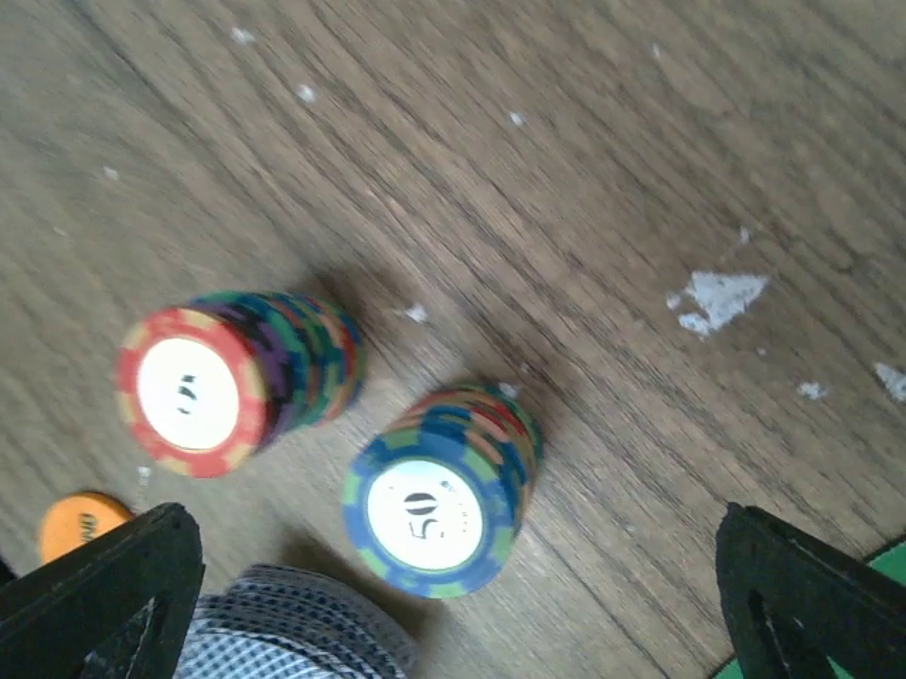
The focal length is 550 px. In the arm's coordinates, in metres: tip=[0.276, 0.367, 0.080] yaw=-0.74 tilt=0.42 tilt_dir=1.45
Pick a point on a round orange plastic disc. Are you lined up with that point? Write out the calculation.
Round orange plastic disc: pixel (79, 517)
Going straight down, the gripper lands at: (485, 492)
Gap right in the image ≈ -0.156 m
Gap up in the image ≈ -0.040 m
Image right, in the arm's axes = (cos(yaw), sin(yaw)) = (cos(-0.74), sin(-0.74)) = (0.738, -0.674)
Image up, in the arm's axes = (-sin(yaw), cos(yaw)) = (0.674, 0.738)
Move = gap right × image right + gap up × image up = -0.156 × (0.738, -0.674) + (-0.040) × (0.674, 0.738) = (-0.142, 0.076) m
New position = tip + move = (0.276, 0.367) + (-0.142, 0.076) = (0.134, 0.443) m
Length of the move = √((-0.142)² + 0.076²) = 0.161 m
Lined up (within 0.02 m)? 0.161 ≥ 0.02, so no
